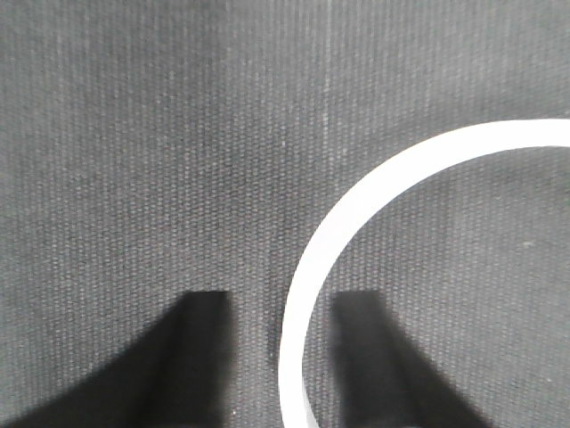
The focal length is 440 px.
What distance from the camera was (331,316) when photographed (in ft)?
0.306

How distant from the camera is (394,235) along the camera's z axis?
0.495ft

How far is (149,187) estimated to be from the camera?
0.488 ft

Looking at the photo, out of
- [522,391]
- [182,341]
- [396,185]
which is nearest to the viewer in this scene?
[182,341]

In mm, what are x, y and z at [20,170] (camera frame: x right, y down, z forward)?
(-86, -8, 149)

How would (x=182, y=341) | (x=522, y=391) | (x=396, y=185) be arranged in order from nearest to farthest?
(x=182, y=341), (x=396, y=185), (x=522, y=391)

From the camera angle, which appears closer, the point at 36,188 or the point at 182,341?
the point at 182,341

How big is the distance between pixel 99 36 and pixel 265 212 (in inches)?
3.11

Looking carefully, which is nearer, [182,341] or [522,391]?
[182,341]

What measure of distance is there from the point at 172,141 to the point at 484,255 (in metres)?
0.113

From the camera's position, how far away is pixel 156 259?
6.04 inches

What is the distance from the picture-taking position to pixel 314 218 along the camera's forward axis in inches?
5.90

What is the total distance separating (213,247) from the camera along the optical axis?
0.501 ft

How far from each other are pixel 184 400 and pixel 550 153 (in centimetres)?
13.7

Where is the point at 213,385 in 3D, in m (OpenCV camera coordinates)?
(-0.011, 0.033, 0.076)

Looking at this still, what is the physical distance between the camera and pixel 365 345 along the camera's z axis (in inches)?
3.30

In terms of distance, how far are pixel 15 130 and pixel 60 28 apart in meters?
0.037

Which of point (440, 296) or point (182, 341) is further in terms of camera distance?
point (440, 296)

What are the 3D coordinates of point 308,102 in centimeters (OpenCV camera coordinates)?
(1.1, -3.0, 14.5)

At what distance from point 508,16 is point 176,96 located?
0.356 ft

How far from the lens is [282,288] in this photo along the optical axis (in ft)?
0.505

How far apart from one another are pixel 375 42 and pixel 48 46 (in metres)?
0.106

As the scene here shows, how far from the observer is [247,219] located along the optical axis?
0.151 metres
